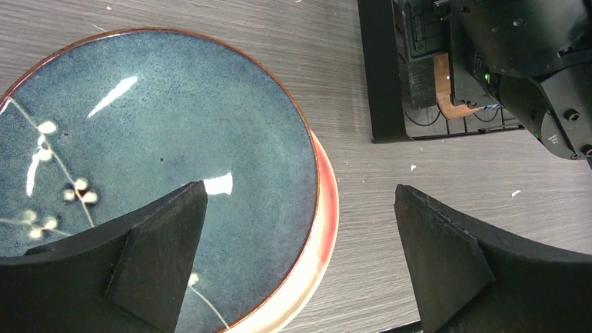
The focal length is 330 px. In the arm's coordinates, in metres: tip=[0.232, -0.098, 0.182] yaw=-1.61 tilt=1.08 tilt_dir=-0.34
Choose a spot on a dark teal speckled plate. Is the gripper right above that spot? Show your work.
Dark teal speckled plate: at (148, 111)
Spot straight below the gripper: (225, 192)
Error right in the picture: about -0.057 m
Error up in the picture: about 0.056 m
Picture right, in the arm's axes = (cos(yaw), sin(yaw)) = (cos(-1.61), sin(-1.61)) = (-0.039, -0.999)
Picture up, in the arm's axes = (-sin(yaw), cos(yaw)) = (0.999, -0.039)
Move = error right * picture right + error up * picture up = -0.057 * (-0.039, -0.999) + 0.056 * (0.999, -0.039) = (0.058, 0.055) m
Goal = tip + move = (0.232, -0.098) + (0.058, 0.055) = (0.290, -0.043) m
Distance to move = sqrt(0.058^2 + 0.055^2) = 0.080 m
Lined up (within 0.02 m)? 0.080 >= 0.02, so no
